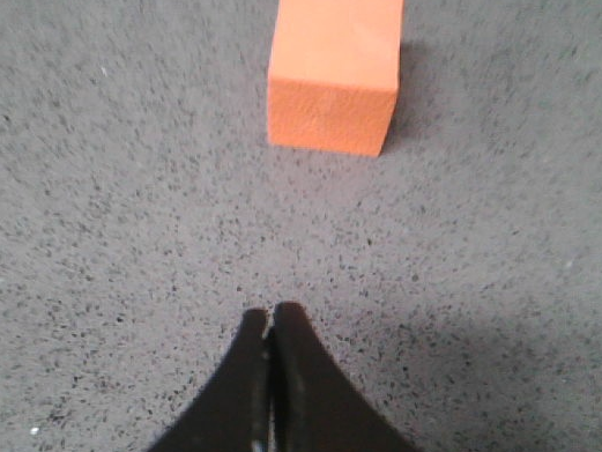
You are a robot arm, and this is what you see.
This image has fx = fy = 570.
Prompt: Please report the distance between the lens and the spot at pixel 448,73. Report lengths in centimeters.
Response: about 32.7 cm

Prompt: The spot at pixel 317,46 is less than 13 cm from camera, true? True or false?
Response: false

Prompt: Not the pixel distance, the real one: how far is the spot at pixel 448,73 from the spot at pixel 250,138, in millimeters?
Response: about 121 mm

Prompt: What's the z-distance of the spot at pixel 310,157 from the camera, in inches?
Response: about 11.8 in

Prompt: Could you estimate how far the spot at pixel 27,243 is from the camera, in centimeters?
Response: about 27.3 cm

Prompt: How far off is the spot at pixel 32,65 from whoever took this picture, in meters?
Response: about 0.316 m

